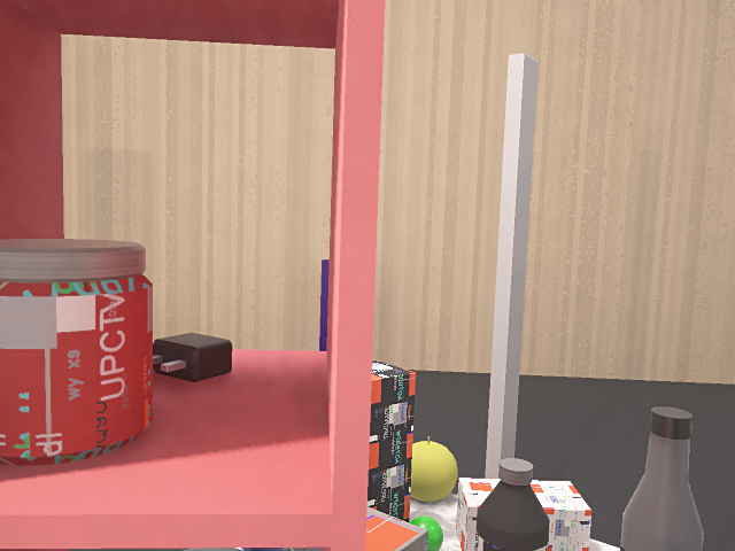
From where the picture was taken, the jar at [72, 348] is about 26.9 cm away.
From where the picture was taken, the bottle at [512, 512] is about 54.9 cm away.
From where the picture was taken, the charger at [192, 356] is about 40.6 cm away.
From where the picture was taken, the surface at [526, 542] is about 54.2 cm away.
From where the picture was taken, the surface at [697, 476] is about 250.8 cm away.
